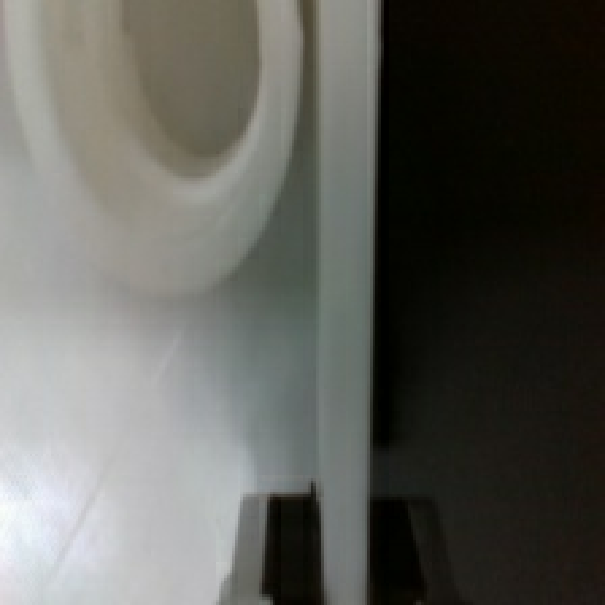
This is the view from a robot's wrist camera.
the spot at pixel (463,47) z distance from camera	0.100 m
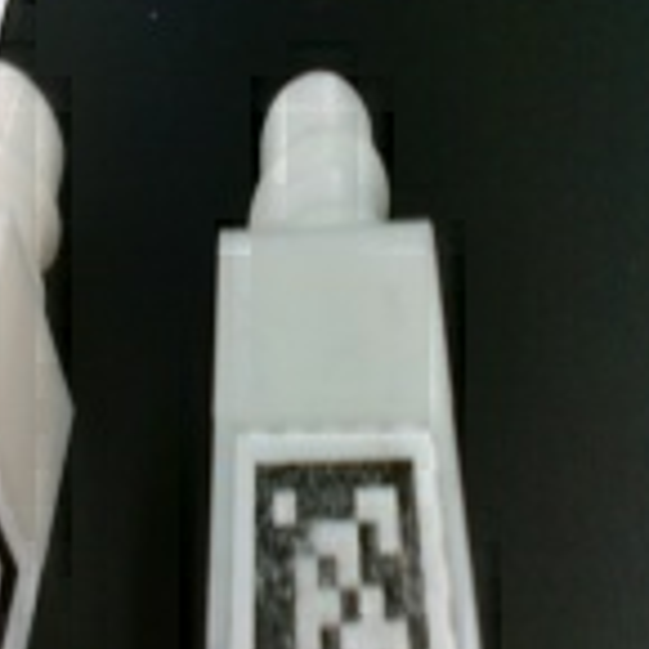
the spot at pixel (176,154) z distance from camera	0.153 m
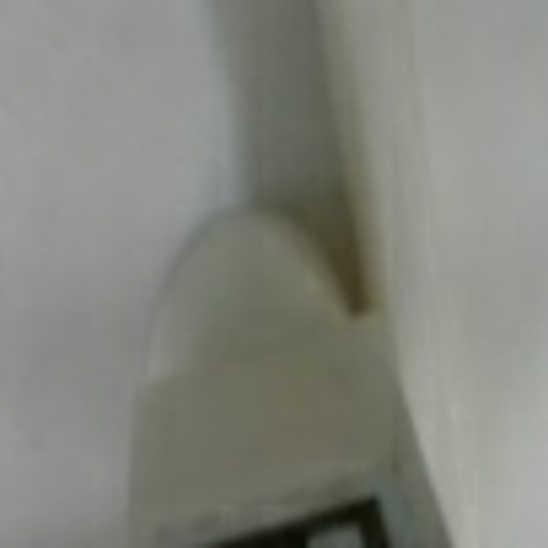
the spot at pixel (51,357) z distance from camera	0.130 m
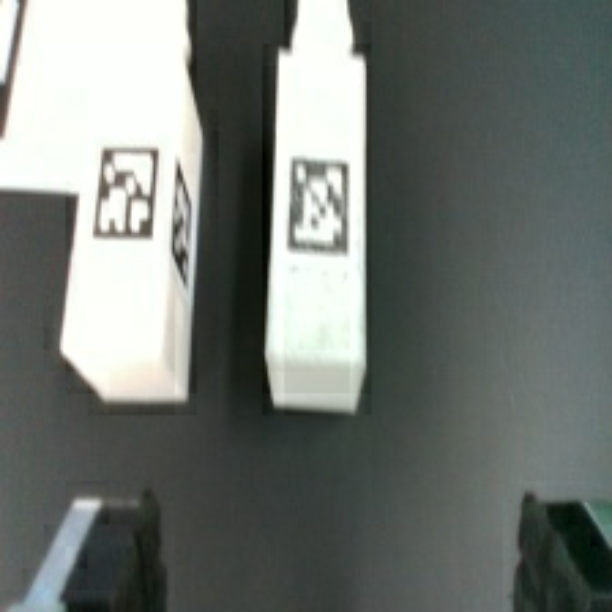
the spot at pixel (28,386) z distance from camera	0.157 m
